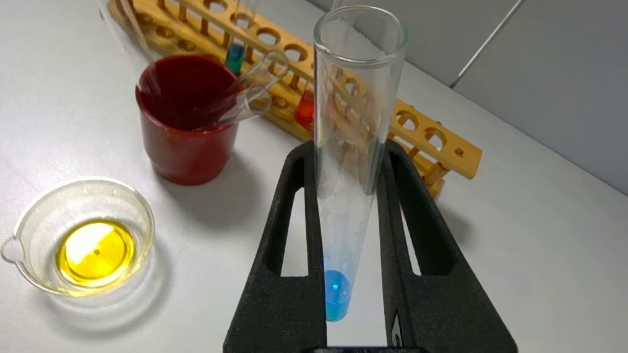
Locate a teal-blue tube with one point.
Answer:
(234,58)

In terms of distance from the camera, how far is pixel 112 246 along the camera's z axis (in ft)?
1.04

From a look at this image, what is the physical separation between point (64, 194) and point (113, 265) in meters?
0.07

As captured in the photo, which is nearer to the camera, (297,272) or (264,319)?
(264,319)

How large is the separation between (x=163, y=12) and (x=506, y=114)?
1.467ft

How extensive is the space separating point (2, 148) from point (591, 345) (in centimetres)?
57.4

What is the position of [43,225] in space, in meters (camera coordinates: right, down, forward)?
(-0.204, 0.037, 0.301)

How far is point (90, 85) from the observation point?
15.28 inches

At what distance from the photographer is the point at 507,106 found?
530 mm

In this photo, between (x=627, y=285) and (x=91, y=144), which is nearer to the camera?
(x=91, y=144)

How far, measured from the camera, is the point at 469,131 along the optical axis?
515 mm

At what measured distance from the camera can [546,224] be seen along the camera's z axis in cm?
46.9

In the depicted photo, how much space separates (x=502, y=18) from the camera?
456mm

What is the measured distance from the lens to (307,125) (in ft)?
1.39

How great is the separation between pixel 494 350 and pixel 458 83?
0.51 m

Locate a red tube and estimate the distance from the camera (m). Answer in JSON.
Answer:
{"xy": [304, 109], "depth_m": 0.408}

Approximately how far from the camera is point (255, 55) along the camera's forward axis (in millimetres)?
445

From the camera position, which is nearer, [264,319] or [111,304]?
[264,319]

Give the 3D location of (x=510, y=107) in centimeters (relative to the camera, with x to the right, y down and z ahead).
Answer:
(25.9, -9.1, 52.9)
